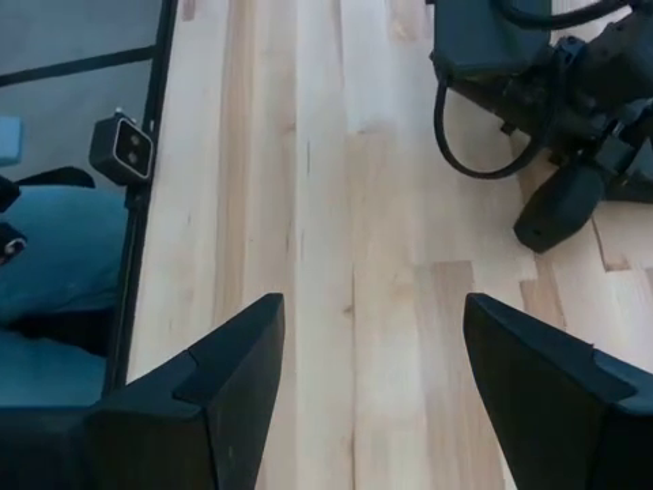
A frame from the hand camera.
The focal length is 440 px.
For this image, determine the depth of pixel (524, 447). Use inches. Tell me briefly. Depth: 3.2 inches.
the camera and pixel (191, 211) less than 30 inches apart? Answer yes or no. yes
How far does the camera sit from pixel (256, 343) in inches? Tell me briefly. It's roughly 3.1 inches from the lens.
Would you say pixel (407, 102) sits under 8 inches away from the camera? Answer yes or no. no
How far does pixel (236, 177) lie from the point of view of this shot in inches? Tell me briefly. It's about 15.7 inches away.
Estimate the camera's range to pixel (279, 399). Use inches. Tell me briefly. Approximately 12.6 inches.
